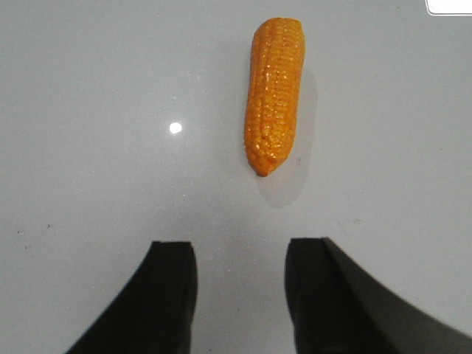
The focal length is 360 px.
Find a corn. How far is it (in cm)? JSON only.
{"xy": [277, 51], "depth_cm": 27.9}
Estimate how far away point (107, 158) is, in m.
0.30
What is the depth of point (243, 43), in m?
0.34
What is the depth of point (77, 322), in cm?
24.9
